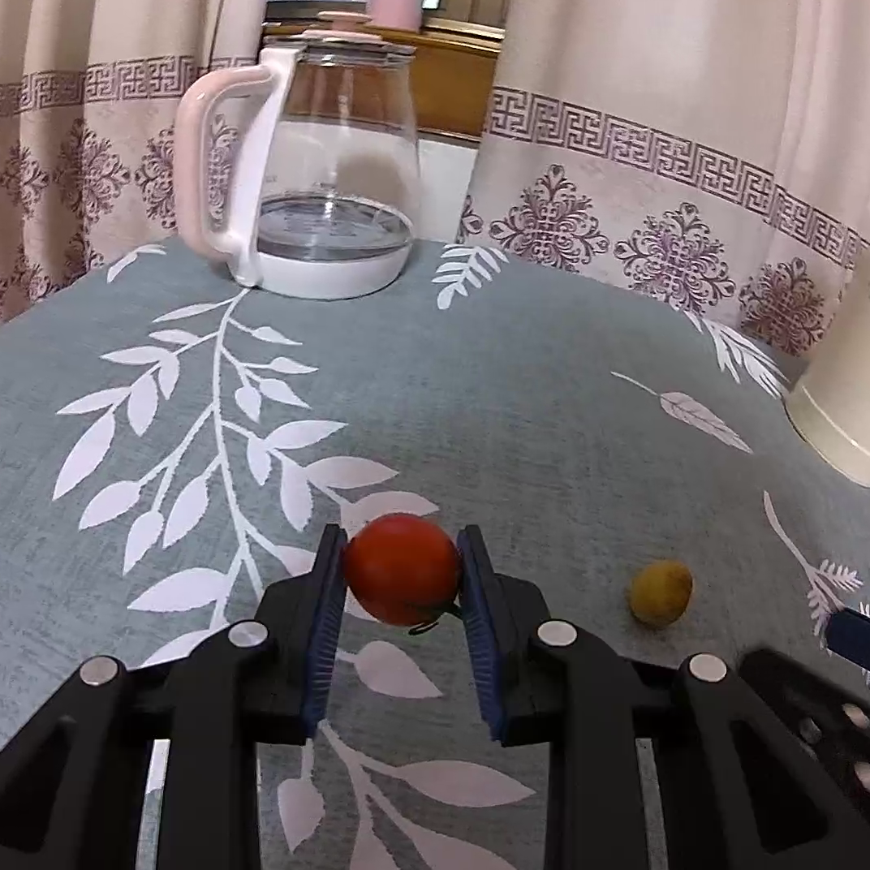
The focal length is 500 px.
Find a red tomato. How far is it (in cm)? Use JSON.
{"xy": [402, 569], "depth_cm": 10.5}
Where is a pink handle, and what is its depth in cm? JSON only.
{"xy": [192, 161], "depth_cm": 25.2}
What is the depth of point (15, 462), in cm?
17.5
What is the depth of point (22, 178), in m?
0.447
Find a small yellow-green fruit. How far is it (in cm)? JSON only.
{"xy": [660, 593], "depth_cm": 16.5}
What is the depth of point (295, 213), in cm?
32.3
